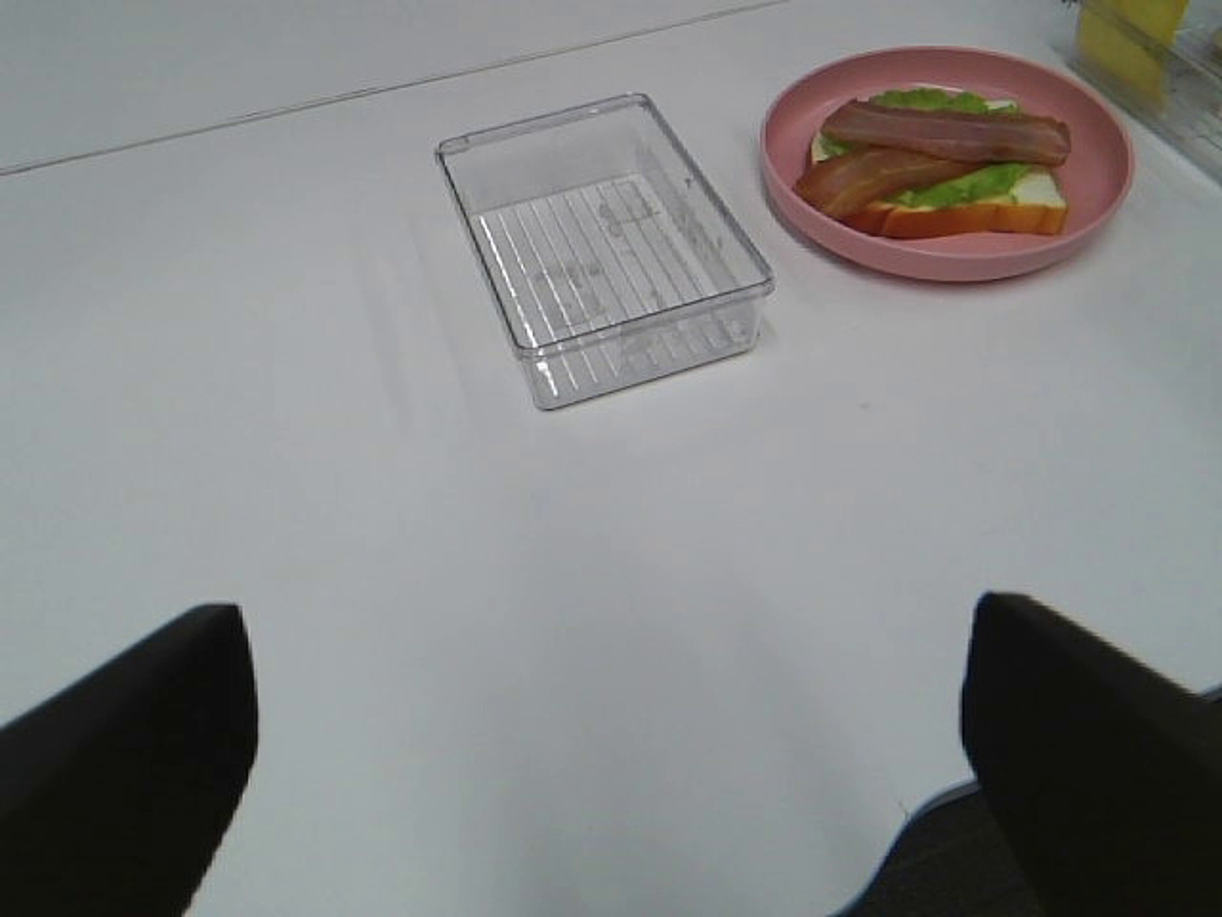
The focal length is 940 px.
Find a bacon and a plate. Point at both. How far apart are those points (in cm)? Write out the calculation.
Bacon: pixel (951, 134), depth ≈ 53.9 cm
Plate: pixel (1096, 172), depth ≈ 54.9 cm
Difference in the image plane ≈ 8.9 cm
Depth difference = 54.9 − 53.9 = 1.0 cm
Distance = √(difference in the image plane² + depth difference²) = √(8.9² + 1.0²) = 9.0 cm
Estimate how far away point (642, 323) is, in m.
0.45
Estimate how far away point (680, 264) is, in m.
0.54
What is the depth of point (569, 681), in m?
0.38
